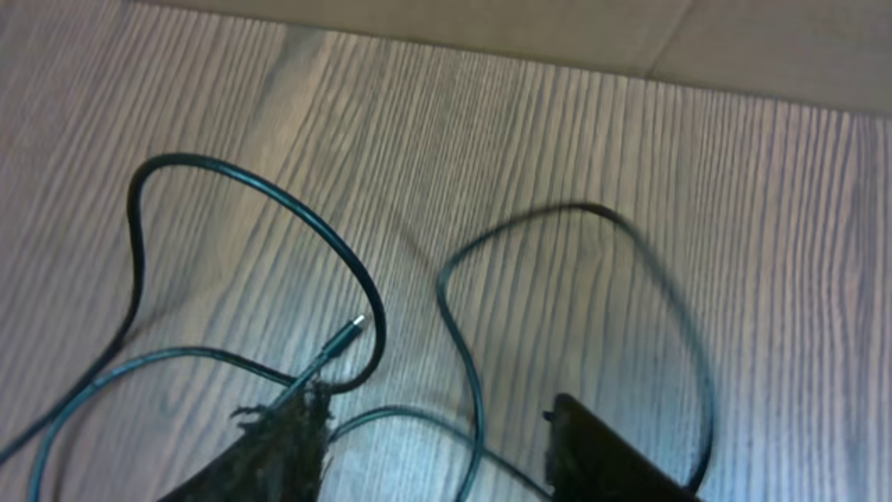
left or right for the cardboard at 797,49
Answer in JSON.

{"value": "right"}

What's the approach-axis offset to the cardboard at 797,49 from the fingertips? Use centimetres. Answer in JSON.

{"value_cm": 20.0}

